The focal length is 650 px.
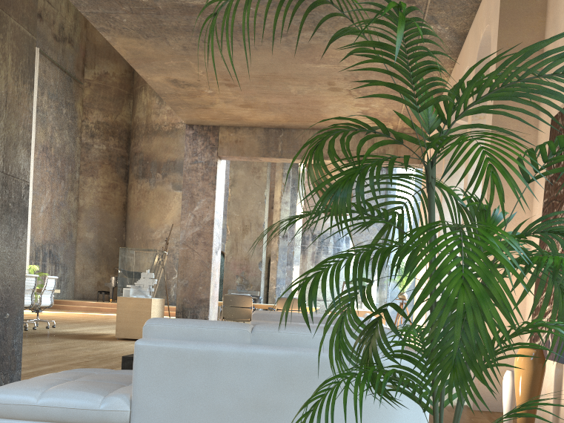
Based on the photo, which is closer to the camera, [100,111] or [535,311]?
[535,311]

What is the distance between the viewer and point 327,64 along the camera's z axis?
28.6ft

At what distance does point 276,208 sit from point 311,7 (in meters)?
15.8

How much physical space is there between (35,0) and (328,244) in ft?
66.1

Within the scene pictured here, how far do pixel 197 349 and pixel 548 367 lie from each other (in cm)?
288

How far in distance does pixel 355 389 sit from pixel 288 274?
18.0 metres

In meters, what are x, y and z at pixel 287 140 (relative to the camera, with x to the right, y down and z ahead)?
(0.10, -1.23, 11.89)

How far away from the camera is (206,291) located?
11.7 meters

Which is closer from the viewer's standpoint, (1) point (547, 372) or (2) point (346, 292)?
(2) point (346, 292)

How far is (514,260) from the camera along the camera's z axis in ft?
5.07

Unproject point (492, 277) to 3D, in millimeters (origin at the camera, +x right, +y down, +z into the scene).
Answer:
(485, 149, 1484)

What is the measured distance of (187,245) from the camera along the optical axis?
11839mm

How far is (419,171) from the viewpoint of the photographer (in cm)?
231

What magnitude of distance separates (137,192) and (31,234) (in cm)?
506

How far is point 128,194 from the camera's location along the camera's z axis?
2764cm

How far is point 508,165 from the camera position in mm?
1673

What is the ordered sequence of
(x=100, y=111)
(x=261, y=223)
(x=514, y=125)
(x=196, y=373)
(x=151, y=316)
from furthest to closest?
1. (x=100, y=111)
2. (x=261, y=223)
3. (x=151, y=316)
4. (x=514, y=125)
5. (x=196, y=373)

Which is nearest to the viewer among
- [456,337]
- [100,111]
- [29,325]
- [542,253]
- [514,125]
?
[456,337]

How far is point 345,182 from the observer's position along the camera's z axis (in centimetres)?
196

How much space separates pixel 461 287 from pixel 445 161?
7.45 m

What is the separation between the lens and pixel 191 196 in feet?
39.2

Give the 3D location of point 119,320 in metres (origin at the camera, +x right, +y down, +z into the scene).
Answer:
(-2.72, 1.81, 10.86)

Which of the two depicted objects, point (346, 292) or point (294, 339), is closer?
point (346, 292)
